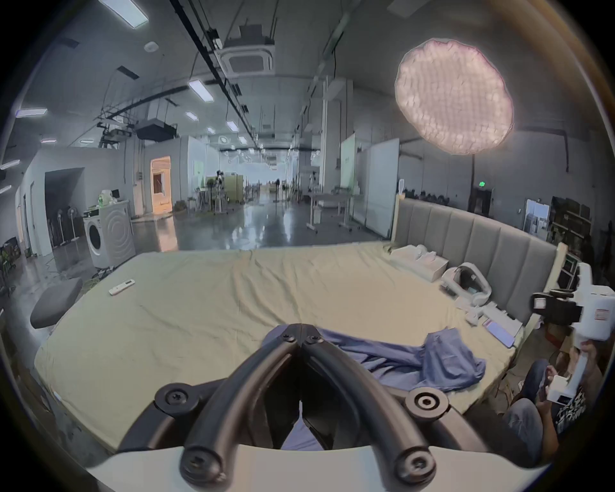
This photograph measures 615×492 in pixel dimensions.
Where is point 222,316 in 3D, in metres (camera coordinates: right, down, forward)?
(-0.273, 0.224, 0.517)

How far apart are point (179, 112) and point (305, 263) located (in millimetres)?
7532

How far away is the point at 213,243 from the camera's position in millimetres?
2746

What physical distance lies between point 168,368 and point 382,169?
3638 millimetres

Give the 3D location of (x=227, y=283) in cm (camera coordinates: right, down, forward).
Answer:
(-33.6, 15.6, 70.6)

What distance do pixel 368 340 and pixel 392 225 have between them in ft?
9.15

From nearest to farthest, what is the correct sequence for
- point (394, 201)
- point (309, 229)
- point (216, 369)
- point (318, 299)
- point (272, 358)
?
point (272, 358), point (216, 369), point (318, 299), point (394, 201), point (309, 229)

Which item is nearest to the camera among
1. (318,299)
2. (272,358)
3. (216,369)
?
(272,358)

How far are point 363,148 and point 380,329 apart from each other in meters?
4.25

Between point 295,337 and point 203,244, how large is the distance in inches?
121.34

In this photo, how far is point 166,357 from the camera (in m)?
0.32

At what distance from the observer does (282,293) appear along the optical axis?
0.67 meters

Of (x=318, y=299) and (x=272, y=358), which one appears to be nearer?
(x=272, y=358)

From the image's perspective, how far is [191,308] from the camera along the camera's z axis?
529mm

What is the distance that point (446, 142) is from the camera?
920 mm

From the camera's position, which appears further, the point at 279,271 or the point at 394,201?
the point at 394,201

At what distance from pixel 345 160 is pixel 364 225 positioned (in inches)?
69.55

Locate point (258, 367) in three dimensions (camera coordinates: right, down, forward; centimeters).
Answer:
(-2.1, 5.3, 6.6)

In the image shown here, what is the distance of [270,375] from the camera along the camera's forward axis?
0.07m

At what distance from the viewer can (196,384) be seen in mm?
280

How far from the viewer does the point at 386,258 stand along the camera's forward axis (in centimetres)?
102.6

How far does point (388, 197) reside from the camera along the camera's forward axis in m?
2.89

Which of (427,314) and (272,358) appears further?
(427,314)
